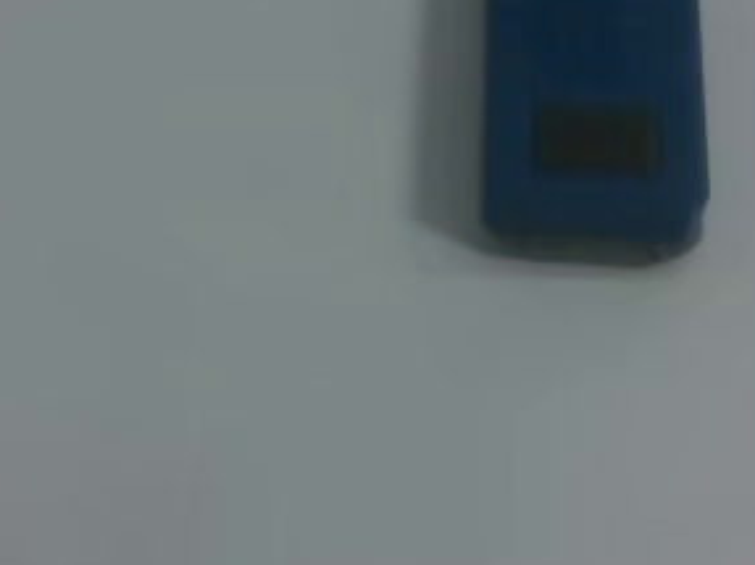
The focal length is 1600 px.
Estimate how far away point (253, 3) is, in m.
0.46
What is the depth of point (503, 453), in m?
0.39
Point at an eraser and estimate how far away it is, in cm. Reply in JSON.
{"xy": [593, 64], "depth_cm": 41.9}
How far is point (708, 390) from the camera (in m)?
0.40
